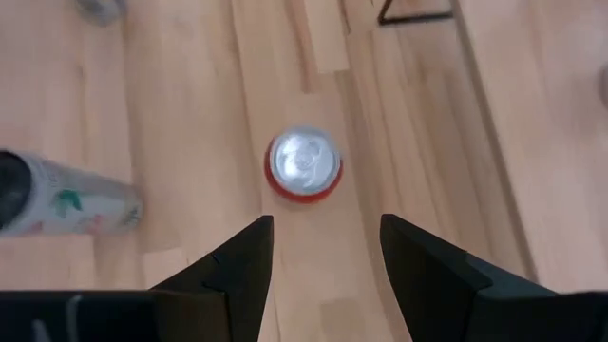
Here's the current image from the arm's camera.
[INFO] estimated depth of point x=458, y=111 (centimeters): 39.0
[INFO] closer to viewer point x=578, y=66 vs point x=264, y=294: point x=264, y=294
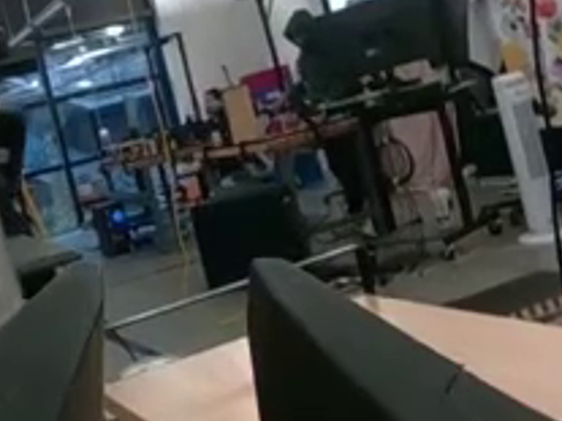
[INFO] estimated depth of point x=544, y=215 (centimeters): 500.7
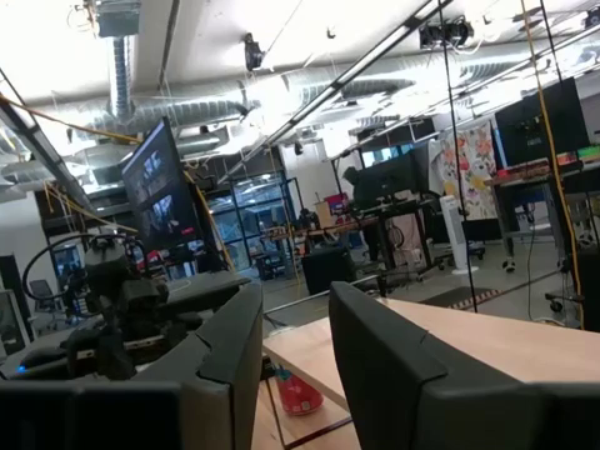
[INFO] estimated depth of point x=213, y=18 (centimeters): 350.3
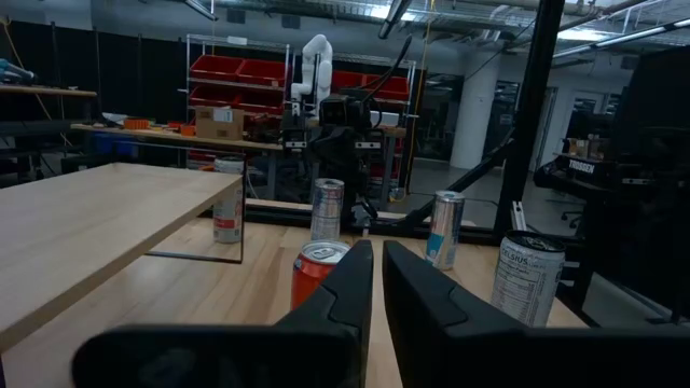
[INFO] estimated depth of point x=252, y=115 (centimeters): 298.5
